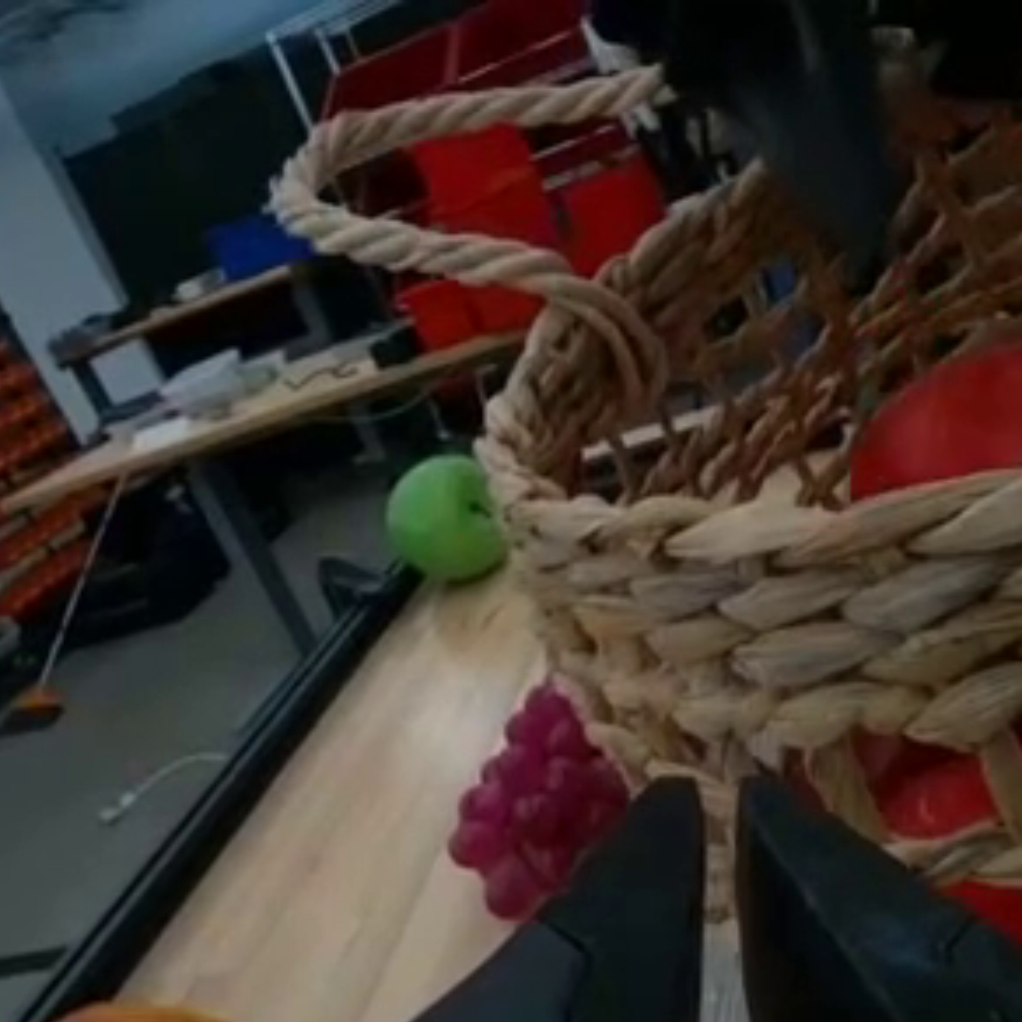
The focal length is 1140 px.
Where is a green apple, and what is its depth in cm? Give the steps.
Pixel: (442, 526)
Edge pixels: (424, 463), (458, 577)
Apparent size = √((458 - 424)² + (577 - 463)²) = 119 px
Physical size ≈ 7.7 cm
Distance = focal length · physical size / apparent size = 1140 · 7.7 / 119 = 73.8 cm
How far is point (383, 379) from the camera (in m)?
2.442
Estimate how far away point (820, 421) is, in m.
0.302
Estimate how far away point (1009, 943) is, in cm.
7.2
